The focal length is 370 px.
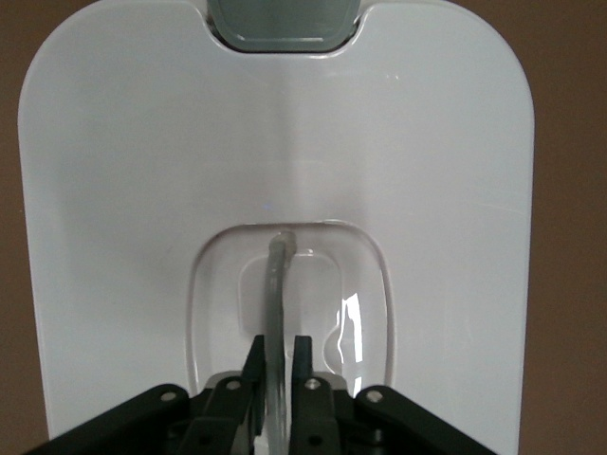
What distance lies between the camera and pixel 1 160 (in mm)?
159

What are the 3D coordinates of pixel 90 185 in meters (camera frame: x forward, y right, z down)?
(0.159, -0.094, -0.020)

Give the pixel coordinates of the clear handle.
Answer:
(277, 285)

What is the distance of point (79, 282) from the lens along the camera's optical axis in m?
0.164

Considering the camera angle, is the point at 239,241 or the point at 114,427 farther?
the point at 239,241

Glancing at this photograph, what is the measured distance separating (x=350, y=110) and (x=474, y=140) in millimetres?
58

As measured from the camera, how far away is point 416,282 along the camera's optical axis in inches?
6.82

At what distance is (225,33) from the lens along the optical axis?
15.3cm

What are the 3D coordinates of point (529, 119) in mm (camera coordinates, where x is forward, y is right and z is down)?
(166, 102, -51)

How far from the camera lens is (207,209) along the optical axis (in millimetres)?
163

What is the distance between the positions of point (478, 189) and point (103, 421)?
16.7 cm

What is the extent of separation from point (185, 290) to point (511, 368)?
16.3 cm

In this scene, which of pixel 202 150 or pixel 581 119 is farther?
pixel 581 119

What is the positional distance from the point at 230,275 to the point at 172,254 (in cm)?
2.8

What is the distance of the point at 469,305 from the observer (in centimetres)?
17.6

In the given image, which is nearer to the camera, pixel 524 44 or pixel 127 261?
pixel 127 261

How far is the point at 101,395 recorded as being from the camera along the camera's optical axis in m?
0.171

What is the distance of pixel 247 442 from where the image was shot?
0.103 meters
